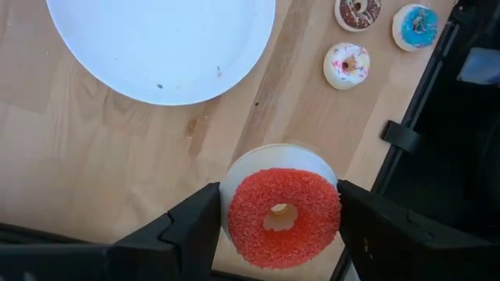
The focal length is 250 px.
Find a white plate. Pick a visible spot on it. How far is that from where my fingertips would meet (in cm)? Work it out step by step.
Where the fingertips would meet: at (275, 186), depth ≈ 11.0 cm
White plate: at (156, 47), depth ≈ 23.8 cm
Ahead = object depth - fingertip depth = 23.8 - 11.0 = 12.8 cm
Right of the fingertips ≈ -10.0 cm
Down from the fingertips ≈ -10.9 cm
Distance = √(ahead² + right² + down²) = √(12.8² + (-10.0)² + (-10.9)²) = 19.6 cm
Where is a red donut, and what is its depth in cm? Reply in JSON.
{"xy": [283, 216], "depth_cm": 10.0}
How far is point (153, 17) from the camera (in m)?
0.233
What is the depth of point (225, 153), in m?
0.283
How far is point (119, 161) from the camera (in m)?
0.262
